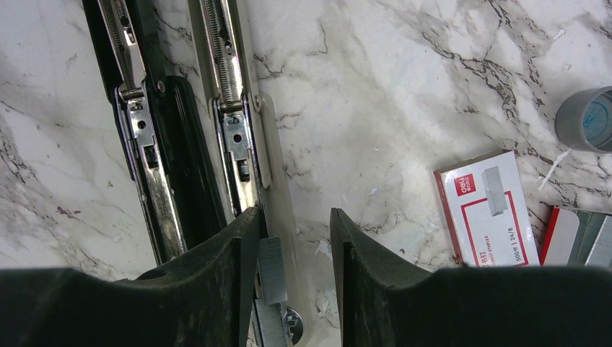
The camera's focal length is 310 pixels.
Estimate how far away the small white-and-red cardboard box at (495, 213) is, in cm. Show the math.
Real size ≈ 4.1 cm
Endpoints: (448, 224), (526, 206)
Size in pixels = √((526 - 448)² + (224 - 206)²) = 80 px
Depth = focal length · real size / size in pixels = 310 · 4.1 / 80 = 15.9 cm
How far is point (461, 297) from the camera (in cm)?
3.2
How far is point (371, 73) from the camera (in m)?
0.166
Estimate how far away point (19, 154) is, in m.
0.181
